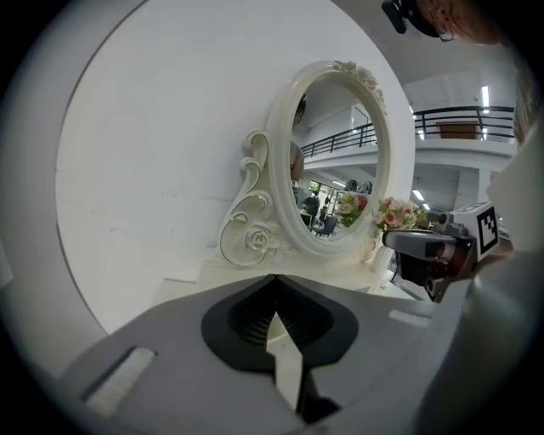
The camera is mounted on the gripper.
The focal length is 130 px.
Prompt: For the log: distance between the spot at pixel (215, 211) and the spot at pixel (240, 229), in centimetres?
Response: Just about 8.0 centimetres.

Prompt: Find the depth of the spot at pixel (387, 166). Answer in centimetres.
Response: It's 40.5 centimetres away.

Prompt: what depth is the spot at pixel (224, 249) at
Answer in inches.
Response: It's roughly 10.7 inches from the lens.

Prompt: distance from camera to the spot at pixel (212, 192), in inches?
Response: Roughly 10.9 inches.

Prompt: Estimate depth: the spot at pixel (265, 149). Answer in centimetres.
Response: Maybe 24.1 centimetres.

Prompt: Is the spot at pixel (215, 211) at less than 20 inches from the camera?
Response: yes

